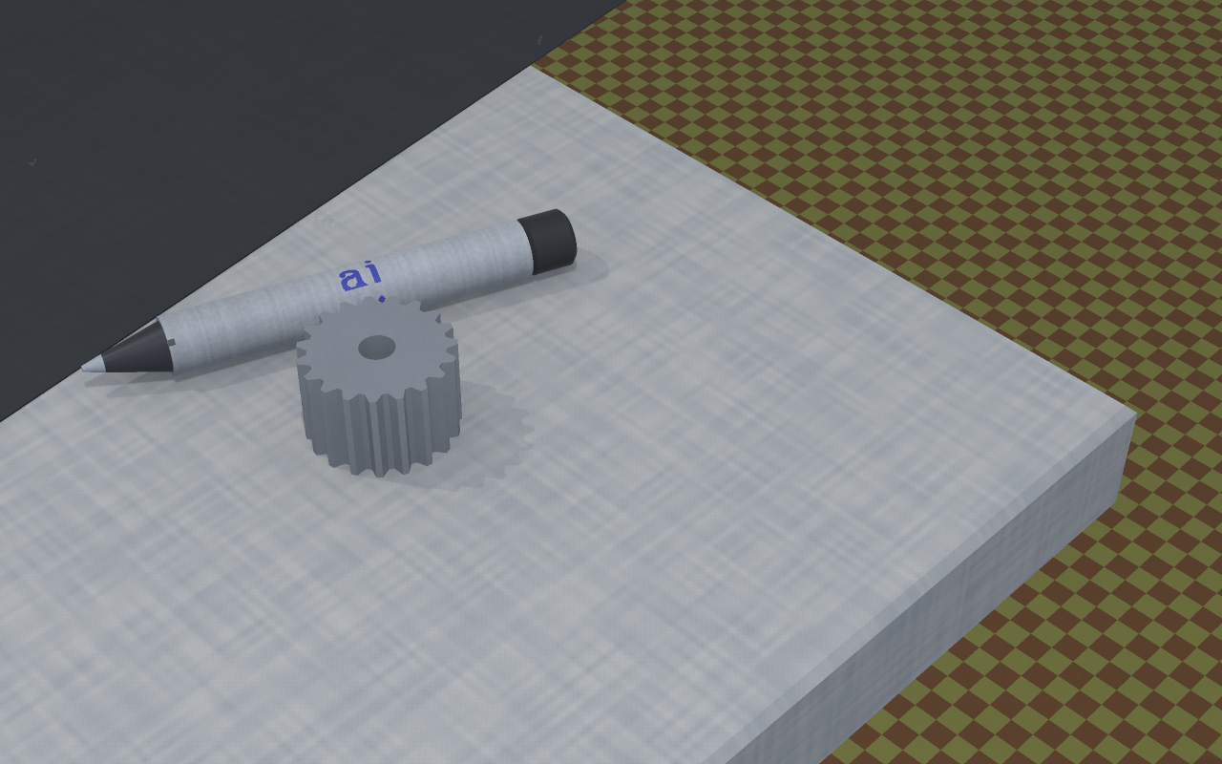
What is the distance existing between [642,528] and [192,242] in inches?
5.07

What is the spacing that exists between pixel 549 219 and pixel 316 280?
5.1cm

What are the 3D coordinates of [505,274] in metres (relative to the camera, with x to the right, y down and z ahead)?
(-0.022, -0.023, 0.430)

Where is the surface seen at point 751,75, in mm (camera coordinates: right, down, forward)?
(129, -280, 1877)

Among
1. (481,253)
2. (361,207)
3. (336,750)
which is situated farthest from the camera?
(361,207)

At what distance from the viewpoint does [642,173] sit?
18.36 inches

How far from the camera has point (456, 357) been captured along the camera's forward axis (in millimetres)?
394

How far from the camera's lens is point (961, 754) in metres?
1.306

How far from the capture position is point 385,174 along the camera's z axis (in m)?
0.465

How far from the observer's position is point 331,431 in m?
0.389

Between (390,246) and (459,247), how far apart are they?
0.026 meters

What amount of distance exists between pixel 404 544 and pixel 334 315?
0.161 ft

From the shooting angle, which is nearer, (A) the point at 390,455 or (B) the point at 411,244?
(A) the point at 390,455

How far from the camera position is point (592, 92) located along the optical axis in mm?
1856

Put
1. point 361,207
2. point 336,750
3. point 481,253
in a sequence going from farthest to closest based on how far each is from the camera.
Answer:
1. point 361,207
2. point 481,253
3. point 336,750

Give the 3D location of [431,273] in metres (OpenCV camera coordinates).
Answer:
(-0.037, -0.022, 0.423)

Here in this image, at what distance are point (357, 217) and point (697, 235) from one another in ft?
0.247

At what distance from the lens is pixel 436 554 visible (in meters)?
0.378

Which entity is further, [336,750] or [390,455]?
[390,455]

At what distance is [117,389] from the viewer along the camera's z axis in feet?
1.349

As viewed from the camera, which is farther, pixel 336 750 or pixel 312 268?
pixel 312 268

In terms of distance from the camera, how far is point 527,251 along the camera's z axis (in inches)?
16.91
